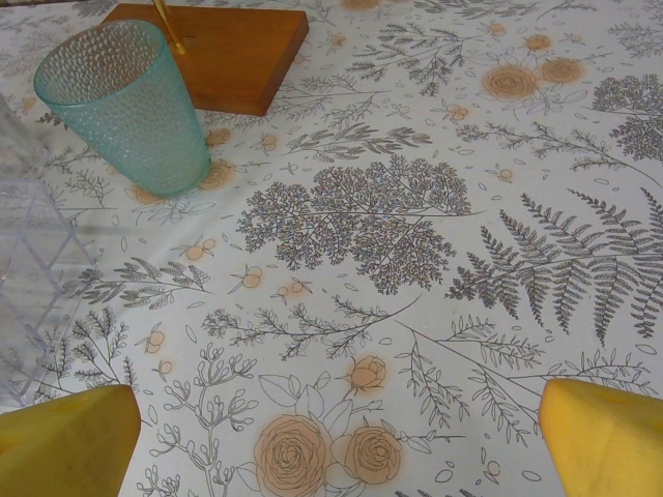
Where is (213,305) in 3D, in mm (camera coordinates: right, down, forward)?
(-75, 36, 252)

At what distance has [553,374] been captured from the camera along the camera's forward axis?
20.8 cm

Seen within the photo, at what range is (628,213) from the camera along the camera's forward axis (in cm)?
24.8

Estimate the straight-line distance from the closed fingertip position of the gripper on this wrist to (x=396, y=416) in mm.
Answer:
129

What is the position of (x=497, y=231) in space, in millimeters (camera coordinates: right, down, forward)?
(102, -11, 253)

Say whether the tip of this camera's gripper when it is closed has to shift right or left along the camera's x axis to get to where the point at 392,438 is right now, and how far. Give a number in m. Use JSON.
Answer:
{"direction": "right", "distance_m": 0.028}

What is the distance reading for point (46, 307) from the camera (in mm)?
266

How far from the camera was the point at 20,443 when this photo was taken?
0.067 metres

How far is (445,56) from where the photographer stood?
341mm

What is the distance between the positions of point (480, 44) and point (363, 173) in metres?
0.169

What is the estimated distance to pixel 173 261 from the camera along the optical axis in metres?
0.272

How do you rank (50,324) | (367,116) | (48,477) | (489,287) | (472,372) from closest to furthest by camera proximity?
(48,477) → (472,372) → (489,287) → (50,324) → (367,116)

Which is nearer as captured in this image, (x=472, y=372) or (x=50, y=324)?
(x=472, y=372)

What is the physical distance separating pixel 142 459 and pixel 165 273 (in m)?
0.111

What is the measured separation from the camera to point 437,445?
0.651ft

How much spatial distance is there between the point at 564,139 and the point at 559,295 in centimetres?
12.2

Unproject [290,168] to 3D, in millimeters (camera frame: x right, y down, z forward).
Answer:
(-33, -59, 300)

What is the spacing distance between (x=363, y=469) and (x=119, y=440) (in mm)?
143

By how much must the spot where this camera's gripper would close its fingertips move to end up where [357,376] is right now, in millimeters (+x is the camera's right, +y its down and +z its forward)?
(12, 34, 127)

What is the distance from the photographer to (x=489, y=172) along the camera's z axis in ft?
0.906

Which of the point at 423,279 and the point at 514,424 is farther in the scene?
the point at 423,279

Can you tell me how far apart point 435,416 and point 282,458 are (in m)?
0.081

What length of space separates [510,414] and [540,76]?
25.8 centimetres

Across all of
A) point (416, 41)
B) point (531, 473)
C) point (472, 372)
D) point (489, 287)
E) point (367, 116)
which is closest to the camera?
point (531, 473)

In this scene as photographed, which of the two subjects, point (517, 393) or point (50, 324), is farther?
point (50, 324)

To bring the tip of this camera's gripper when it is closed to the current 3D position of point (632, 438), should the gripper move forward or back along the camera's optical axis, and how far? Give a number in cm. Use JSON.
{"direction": "back", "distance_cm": 2.7}

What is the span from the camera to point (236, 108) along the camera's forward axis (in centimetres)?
33.3
